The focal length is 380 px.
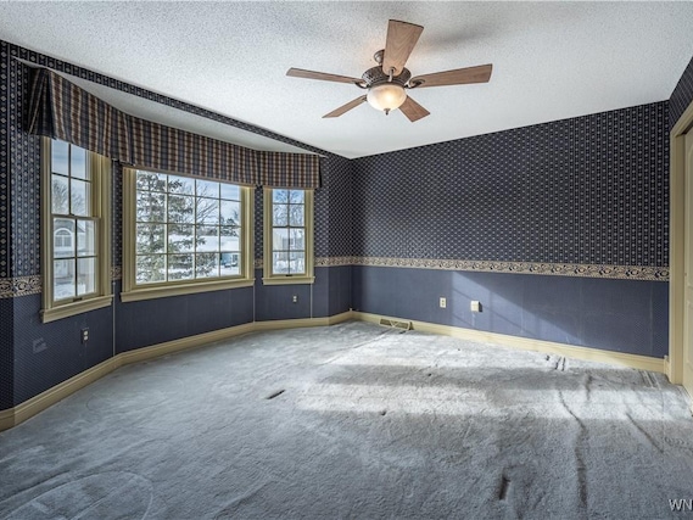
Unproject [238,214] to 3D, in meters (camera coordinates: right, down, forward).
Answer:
(-1.40, -0.58, 4.92)

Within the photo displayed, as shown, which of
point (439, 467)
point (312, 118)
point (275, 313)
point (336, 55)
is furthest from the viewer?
point (275, 313)

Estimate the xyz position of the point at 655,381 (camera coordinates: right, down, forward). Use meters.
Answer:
(2.66, 1.05, 3.21)

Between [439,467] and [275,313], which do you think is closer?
[439,467]

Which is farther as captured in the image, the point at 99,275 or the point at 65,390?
the point at 99,275

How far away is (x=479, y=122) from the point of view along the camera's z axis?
4.07 m

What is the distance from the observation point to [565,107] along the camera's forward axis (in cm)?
362

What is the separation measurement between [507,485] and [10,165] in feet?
11.8

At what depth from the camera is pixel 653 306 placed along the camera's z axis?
353 cm

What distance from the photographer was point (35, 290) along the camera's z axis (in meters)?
2.77

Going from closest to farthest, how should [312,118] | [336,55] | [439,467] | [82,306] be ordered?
1. [439,467]
2. [336,55]
3. [82,306]
4. [312,118]

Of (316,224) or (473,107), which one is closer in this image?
(473,107)

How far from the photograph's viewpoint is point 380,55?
2520 mm

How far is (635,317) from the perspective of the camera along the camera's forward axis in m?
3.62

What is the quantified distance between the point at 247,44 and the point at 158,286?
8.91 feet

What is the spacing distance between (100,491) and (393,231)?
4306 mm

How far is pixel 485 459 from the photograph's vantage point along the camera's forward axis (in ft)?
6.90

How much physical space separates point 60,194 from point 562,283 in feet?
15.8

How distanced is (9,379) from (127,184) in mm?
2010

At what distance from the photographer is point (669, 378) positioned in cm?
324

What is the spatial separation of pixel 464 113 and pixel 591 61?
124 centimetres

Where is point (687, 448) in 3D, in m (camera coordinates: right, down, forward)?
(1.99, 1.10, 2.18)

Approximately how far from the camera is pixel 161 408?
2782 mm
